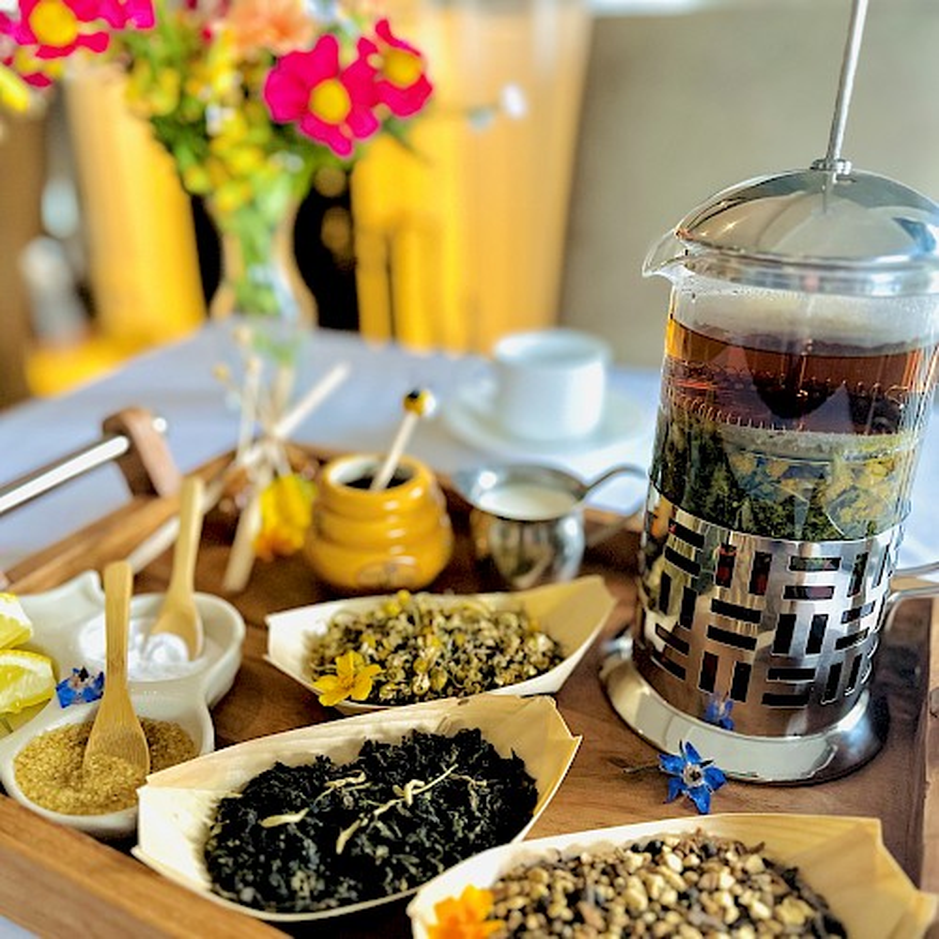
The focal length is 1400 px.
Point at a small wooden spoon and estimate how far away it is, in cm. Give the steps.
Pixel: (117, 695)
Edge pixels: (115, 562), (119, 757)
Apparent size = sqrt((119 - 115)^2 + (757 - 562)^2) = 195 px
Physical size: about 6.9 cm
Depth = focal length * physical size / apparent size = 1400 * 6.9 / 195 = 49.5 cm
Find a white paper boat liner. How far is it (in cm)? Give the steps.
Pixel: (337, 740)
Edge pixels: (138, 831), (562, 718)
Apparent size = sqrt((562 - 138)^2 + (831 - 718)^2) = 439 px
Physical size: about 14.9 cm
Depth = focal length * physical size / apparent size = 1400 * 14.9 / 439 = 47.5 cm
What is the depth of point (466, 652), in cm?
52.3
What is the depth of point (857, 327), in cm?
46.1
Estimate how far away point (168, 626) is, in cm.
54.9
